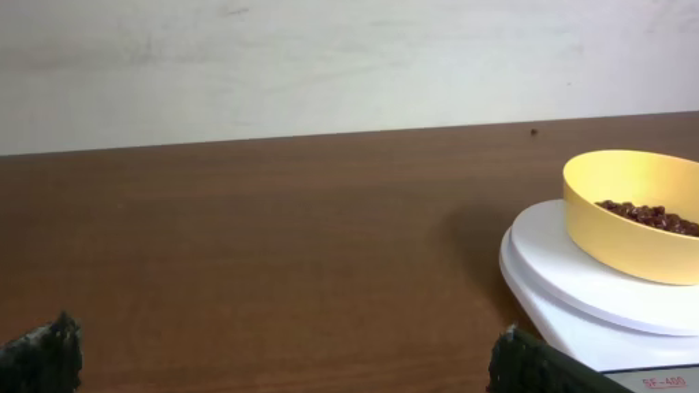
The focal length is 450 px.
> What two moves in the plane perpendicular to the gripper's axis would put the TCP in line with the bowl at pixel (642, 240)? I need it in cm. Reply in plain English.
Move the gripper 21.1 cm to the right and 7.1 cm down.
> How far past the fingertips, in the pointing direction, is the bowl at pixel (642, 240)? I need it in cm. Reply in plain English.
15.6 cm ahead.
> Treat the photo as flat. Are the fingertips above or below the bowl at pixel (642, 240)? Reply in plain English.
The fingertips appear below the bowl at pixel (642, 240) in the photo.
